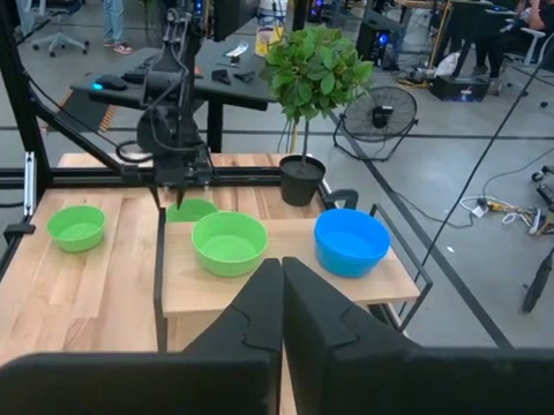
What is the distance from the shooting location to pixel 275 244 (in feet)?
2.118

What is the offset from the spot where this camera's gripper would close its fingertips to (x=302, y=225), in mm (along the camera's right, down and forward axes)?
(45, 14, 587)

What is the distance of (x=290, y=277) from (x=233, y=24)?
4.390ft

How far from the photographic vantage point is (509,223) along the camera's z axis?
8.353ft

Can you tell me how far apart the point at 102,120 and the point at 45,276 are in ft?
8.482

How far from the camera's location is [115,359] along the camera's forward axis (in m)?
0.033

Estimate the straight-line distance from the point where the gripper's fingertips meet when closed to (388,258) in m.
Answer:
0.564

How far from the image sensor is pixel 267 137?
3.076 metres

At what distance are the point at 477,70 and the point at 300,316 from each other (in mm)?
5271

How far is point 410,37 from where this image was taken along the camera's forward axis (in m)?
5.478

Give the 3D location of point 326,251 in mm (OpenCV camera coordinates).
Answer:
(75, 70, 593)

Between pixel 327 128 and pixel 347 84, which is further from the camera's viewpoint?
pixel 327 128

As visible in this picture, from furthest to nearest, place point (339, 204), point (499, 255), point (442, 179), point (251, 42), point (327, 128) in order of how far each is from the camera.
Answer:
point (327, 128)
point (442, 179)
point (499, 255)
point (251, 42)
point (339, 204)

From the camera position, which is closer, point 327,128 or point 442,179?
point 442,179

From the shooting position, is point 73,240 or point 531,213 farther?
point 531,213

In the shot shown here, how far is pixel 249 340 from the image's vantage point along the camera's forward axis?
0.060 metres

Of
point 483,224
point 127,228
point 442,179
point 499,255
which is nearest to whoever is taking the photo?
point 127,228

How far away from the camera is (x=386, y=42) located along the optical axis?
5066 millimetres

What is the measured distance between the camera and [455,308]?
1.892m

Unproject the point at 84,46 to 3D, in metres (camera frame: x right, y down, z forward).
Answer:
(-2.184, -1.830, 4.066)

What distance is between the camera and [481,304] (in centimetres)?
193.1

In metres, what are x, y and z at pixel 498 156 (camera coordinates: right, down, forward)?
(1.867, -0.435, 3.324)

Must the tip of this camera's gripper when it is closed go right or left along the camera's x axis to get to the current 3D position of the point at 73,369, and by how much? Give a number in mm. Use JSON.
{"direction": "left", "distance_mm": 20}

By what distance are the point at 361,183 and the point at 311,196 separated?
1.791 metres

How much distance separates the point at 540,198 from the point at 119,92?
9.620 ft

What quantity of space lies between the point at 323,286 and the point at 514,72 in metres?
6.065

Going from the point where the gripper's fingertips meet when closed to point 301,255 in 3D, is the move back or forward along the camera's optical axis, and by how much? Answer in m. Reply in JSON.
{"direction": "forward", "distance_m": 0.524}
